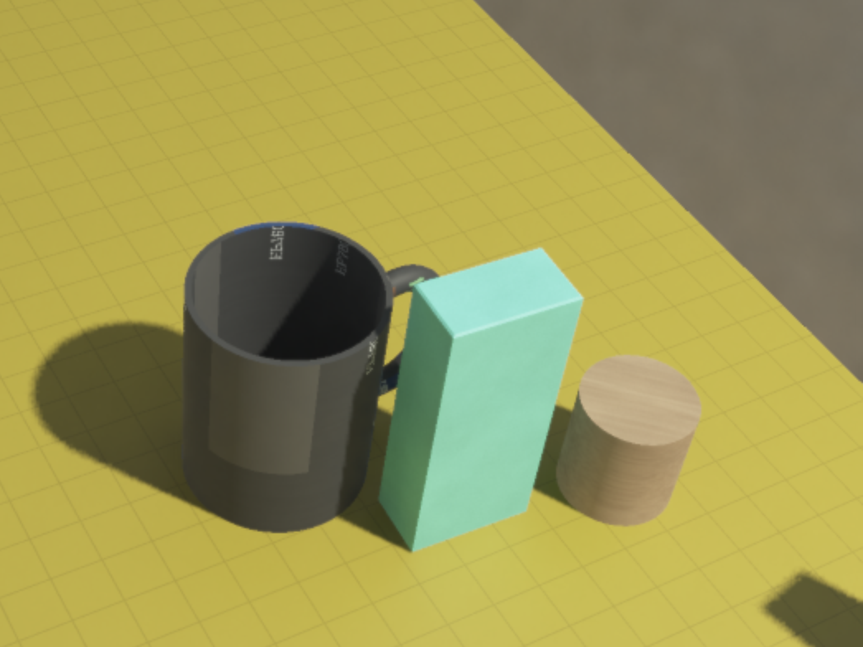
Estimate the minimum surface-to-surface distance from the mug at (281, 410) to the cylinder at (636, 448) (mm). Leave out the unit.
56
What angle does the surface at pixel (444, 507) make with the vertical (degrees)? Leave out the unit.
0
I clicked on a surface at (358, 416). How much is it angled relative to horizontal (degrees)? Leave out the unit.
89
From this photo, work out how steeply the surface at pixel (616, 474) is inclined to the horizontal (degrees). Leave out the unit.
90
